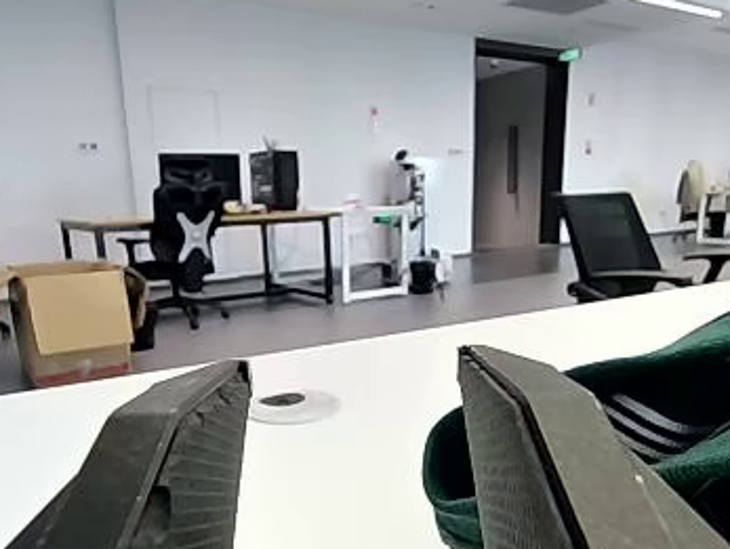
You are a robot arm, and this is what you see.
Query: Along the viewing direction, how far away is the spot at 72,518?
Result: Approx. 5.7 cm
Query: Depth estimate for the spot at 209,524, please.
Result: Approx. 7.4 cm
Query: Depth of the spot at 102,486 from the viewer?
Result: Approx. 6.1 cm
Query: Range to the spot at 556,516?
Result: Approx. 6.0 cm
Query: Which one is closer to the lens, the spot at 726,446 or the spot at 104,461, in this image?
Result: The spot at 104,461
